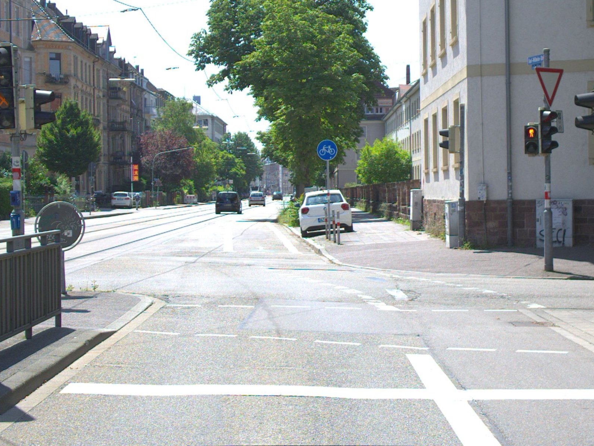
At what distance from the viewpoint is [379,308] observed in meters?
17.2

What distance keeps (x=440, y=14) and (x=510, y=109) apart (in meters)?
9.41

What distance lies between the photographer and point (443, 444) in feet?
26.0

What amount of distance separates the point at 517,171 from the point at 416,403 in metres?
19.6

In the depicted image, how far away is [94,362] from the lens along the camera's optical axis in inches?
451

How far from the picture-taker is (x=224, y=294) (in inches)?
728

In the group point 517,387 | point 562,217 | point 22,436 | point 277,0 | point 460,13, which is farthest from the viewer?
point 277,0

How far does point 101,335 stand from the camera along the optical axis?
42.0ft

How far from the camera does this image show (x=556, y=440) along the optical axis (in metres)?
8.06

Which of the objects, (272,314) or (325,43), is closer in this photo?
(272,314)

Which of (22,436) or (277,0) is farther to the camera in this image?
(277,0)

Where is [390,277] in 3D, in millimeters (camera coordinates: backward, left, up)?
(-22911, -1692, -983)

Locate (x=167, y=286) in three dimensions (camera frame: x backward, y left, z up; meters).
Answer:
(-19.87, 2.01, -0.98)

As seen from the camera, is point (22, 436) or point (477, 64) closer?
point (22, 436)

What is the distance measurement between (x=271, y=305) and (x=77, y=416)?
8512mm

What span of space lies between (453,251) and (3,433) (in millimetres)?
21792

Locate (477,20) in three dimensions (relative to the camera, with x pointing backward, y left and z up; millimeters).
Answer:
(-28779, -4093, 4556)

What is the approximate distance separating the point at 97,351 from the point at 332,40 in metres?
46.6

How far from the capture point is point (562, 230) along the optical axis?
27.8 m

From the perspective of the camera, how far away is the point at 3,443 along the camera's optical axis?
306 inches

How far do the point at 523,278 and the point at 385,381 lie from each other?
43.1 feet

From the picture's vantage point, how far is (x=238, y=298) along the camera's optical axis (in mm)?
17803

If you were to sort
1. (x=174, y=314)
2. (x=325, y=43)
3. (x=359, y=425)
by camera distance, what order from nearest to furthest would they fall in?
(x=359, y=425) → (x=174, y=314) → (x=325, y=43)
